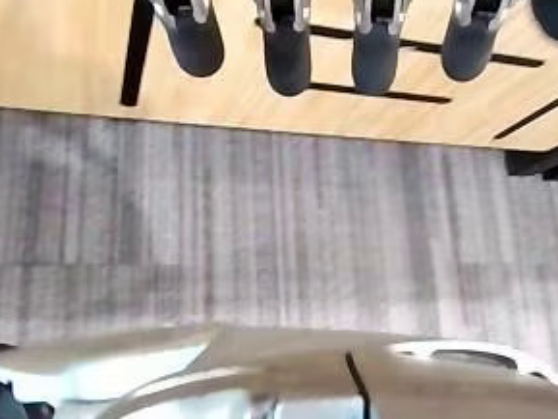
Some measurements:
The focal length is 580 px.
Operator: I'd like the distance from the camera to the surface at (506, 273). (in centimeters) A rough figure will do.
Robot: Somewhere near 87 cm.
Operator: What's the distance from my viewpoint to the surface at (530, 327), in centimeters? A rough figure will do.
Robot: About 86 cm from the camera.
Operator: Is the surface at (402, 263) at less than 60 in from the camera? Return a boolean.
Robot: True
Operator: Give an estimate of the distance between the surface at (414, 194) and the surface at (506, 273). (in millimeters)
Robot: Just about 193 mm.
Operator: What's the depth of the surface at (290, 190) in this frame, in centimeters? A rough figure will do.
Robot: I'd say 84 cm.
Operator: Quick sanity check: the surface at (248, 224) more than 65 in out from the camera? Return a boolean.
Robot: False
